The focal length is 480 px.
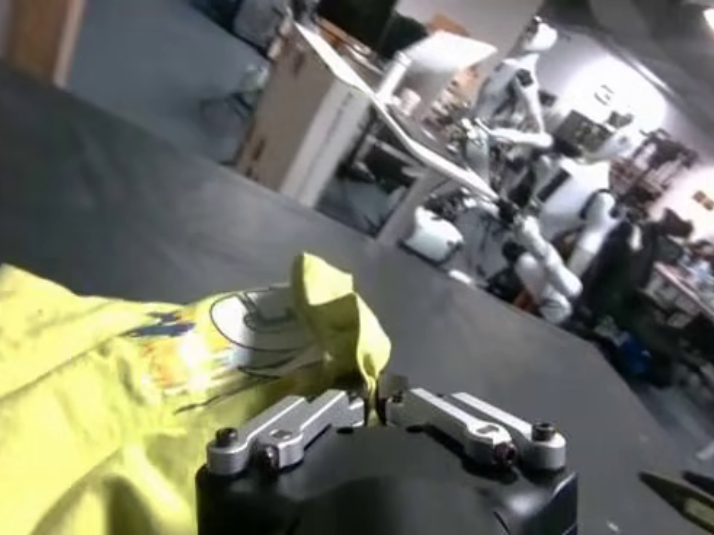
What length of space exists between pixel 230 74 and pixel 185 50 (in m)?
0.42

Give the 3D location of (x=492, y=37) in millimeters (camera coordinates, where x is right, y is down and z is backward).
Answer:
(1796, -3055, -6339)

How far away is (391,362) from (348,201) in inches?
112.82

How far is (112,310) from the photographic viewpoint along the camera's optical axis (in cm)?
30.9

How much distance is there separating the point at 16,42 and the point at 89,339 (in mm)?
1020

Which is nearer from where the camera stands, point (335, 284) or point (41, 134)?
point (335, 284)

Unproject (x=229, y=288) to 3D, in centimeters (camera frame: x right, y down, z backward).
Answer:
(-11.4, 1.9, -42.3)

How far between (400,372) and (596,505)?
9.33 inches

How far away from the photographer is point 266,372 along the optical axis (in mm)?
314

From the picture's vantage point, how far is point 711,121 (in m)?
5.87

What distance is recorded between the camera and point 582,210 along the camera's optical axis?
6.499ft

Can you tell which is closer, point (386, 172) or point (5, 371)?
point (5, 371)

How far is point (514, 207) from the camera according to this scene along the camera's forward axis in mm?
1753

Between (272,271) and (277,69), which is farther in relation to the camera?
(277,69)

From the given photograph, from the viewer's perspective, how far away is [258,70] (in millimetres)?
3852

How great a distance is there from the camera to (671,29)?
18.814ft

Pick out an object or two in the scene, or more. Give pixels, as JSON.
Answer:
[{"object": "pinched fabric", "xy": [339, 327]}]

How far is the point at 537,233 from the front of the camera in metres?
1.76
